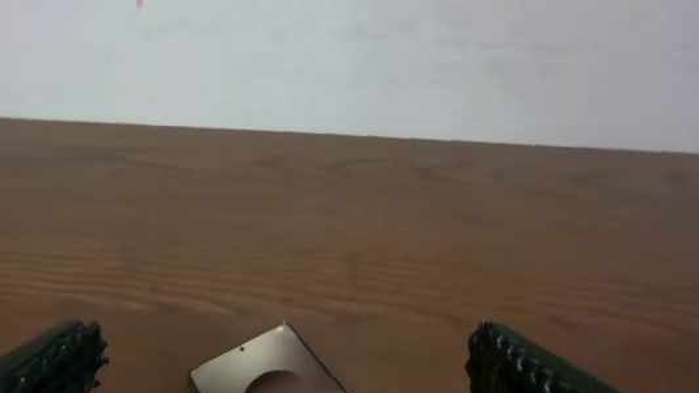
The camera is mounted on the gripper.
hmm, the phone... left of my hand or right?
A: left
B: right
A
How far is it, along the gripper's heading, from the fingertips to the phone?
A: 0.11 m
B: 0.25 m
C: 0.55 m
A
